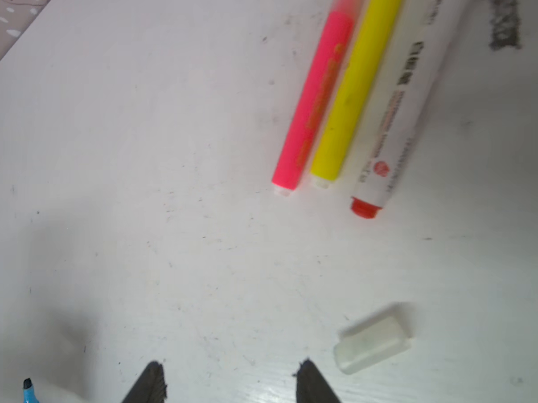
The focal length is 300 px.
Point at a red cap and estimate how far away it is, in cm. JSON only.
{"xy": [360, 207], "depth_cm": 15.4}
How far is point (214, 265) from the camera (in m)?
0.23
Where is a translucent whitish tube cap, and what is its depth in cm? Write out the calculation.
Pixel: (372, 345)
Endpoints: (335, 360), (404, 329)
Apparent size = sqrt((404 - 335)^2 + (360 - 329)^2) = 76 px
Physical size: about 3.8 cm
Depth = focal length * physical size / apparent size = 300 * 3.8 / 76 = 15.0 cm
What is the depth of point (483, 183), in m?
0.14
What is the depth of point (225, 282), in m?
0.22
